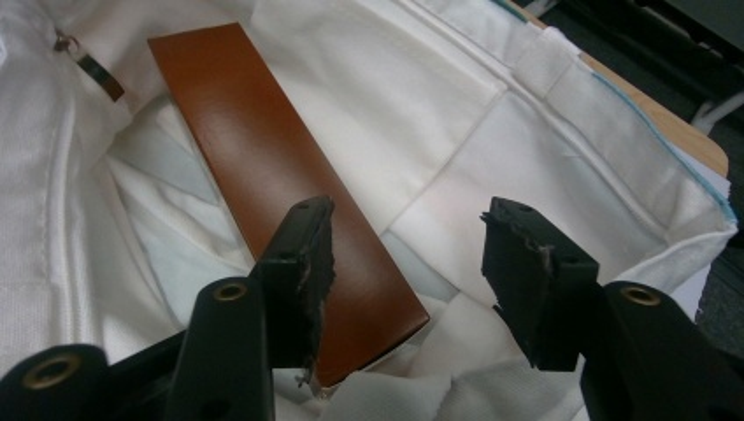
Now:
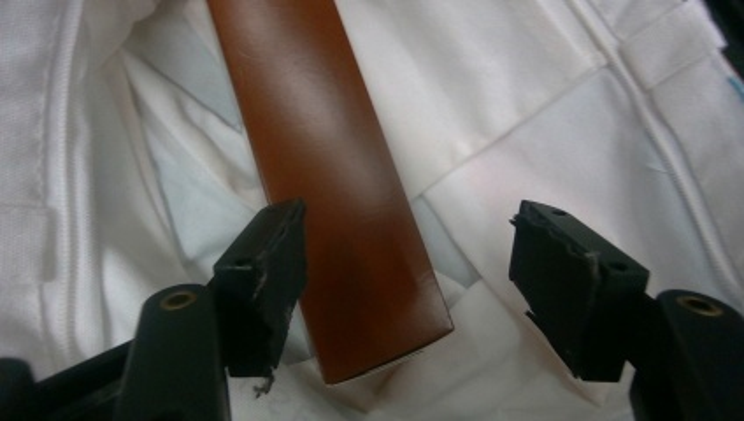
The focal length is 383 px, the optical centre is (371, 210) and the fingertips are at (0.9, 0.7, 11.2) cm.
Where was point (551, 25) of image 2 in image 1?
[456, 68]
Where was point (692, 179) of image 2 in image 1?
[597, 155]
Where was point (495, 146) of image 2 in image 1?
[442, 174]
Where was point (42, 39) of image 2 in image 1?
[44, 146]
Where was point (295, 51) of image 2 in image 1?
[251, 122]
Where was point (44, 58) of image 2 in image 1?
[45, 161]
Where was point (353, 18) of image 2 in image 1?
[299, 99]
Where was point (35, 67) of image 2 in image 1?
[38, 168]
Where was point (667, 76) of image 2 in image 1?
[552, 84]
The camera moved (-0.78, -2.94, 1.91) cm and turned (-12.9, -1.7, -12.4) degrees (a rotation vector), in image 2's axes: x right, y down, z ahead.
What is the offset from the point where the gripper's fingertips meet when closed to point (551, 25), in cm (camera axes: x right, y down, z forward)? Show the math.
Match in image 1: (456, 68)
Lens distortion: small
With the camera's turn undone = (456, 68) rotated by (12.9, 1.7, 12.4) degrees = (521, -15)
Parallax in y = -15 - 25 = -40 px
Pixels from centre = -15 - 210 = -225 px
Depth = (focal length * move down - pixels from centre * move ahead) / parallax = (383 * (-2.94) - (-225) * 1.91) / (-40) = (-1126.02 - (-429.75)) / (-40) = -696.27 / (-40) = 17.4 cm
Right of the camera = (x - centre x) * depth / focal length = (551 - 371) * 17.4 / 383 = 8.2 cm
Down from the camera = (y - centre y) * depth / focal length = (25 - 210) * 17.4 / 383 = -8.4 cm
From the fingertips = (right, down, depth) - fingertips = (8.2, -8.4, 17.4) - (0.9, 0.7, 11.2) = (7.3, -9.1, 6.2) cm
Is that point where the fingertips would close? no
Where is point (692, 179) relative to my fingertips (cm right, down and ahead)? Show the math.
Match in image 1: (597, 155)
Lens distortion: small
With the camera's turn undone = (597, 155) rotated by (12.9, 1.7, 12.4) degrees = (640, 117)
Parallax in y = 117 - 179 = -62 px
Pixels from centre = 117 - 210 = -93 px
Depth = (focal length * move down - pixels from centre * move ahead) / parallax = (383 * (-2.94) - (-93) * 1.91) / (-62) = (-1126.02 - (-177.63)) / (-62) = -948.39 / (-62) = 15.3 cm
Right of the camera: about 13.0 cm
Down from the camera: about -1.2 cm
From the fingertips = (right, down, depth) - fingertips = (13.0, -1.2, 15.3) - (0.9, 0.7, 11.2) = (12.1, -1.9, 4.1) cm
Is that point where the fingertips would close? no
